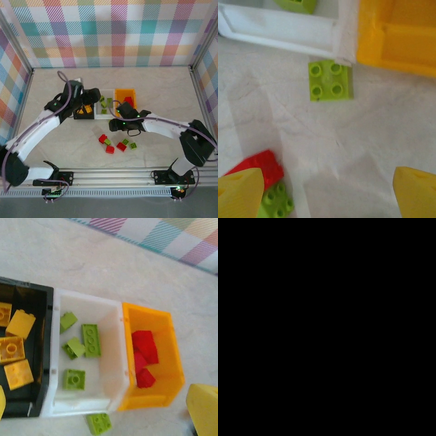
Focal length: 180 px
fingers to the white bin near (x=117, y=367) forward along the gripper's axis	16.6 centimetres
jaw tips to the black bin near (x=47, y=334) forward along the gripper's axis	14.7 centimetres
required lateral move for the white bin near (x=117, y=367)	Right
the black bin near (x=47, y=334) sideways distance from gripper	Left 6.2 centimetres
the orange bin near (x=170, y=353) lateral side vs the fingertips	Right
